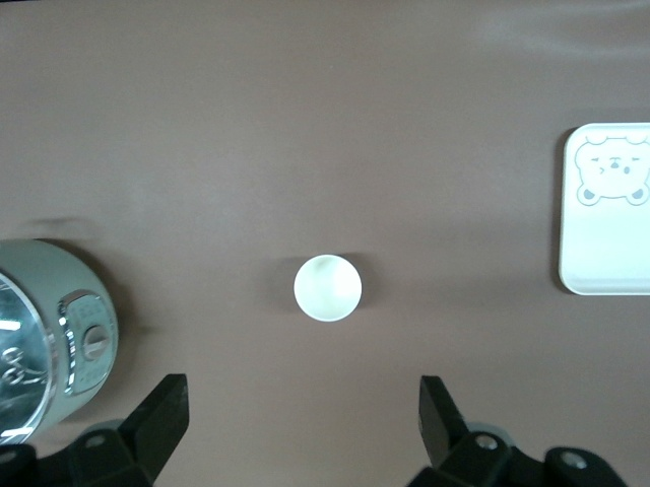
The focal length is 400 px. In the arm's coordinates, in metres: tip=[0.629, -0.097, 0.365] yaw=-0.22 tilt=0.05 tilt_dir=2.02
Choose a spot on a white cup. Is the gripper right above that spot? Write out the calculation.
White cup: pixel (328, 281)
Going straight down, the gripper lands at: (329, 286)
Gap right in the picture ≈ 0.000 m
Gap up in the picture ≈ 0.006 m
Picture right, in the arm's axes = (cos(yaw), sin(yaw)) = (cos(-0.22), sin(-0.22)) = (0.976, -0.218)
Picture up, in the arm's axes = (-sin(yaw), cos(yaw)) = (0.218, 0.976)
Move = gap right × picture right + gap up × picture up = 0.000 × (0.976, -0.218) + 0.006 × (0.218, 0.976) = (0.001, 0.006) m
Goal = tip + move = (0.629, -0.097) + (0.001, 0.006) = (0.630, -0.091) m
Length of the move = √(0.001² + 0.006²) = 0.006 m
Lined up (within 0.02 m)? 0.006 < 0.02, so yes
